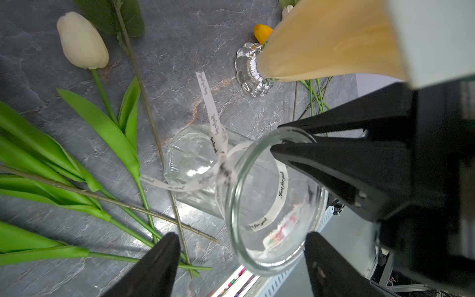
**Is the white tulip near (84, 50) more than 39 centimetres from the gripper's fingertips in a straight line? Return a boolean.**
False

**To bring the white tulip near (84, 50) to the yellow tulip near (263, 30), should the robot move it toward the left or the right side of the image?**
Right

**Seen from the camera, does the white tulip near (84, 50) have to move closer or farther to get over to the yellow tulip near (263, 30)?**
Farther

